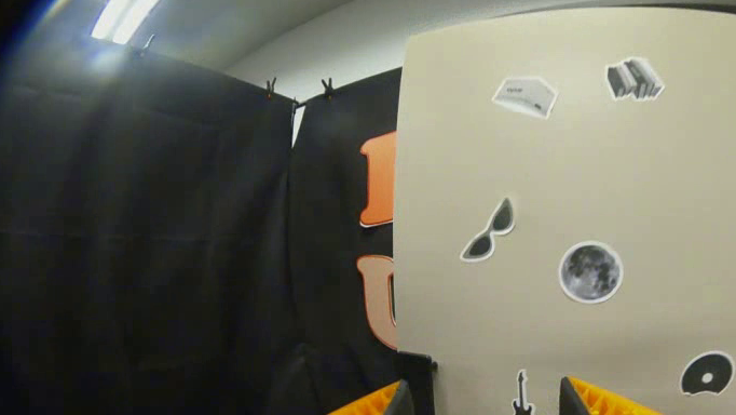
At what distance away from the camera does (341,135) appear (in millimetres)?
1063

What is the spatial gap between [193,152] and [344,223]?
19.86 inches

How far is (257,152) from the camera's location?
1.080 metres

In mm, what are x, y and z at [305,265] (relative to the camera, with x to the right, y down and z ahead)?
(-195, 192, 1056)

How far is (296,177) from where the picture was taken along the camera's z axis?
1136mm

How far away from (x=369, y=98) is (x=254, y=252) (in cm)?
61.5

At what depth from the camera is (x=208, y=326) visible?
0.863 m

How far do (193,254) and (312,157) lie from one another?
493 millimetres

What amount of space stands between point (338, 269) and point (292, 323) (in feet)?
0.852

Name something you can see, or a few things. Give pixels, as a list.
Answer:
- shoe cabinet door [651,192]
- black handle [422,407]

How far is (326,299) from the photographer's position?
99.7 centimetres

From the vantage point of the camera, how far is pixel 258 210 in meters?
1.055

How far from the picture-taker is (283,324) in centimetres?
100.6

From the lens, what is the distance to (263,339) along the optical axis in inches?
37.83

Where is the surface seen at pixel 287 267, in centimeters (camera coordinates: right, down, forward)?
(-26.0, 20.3, 108.0)
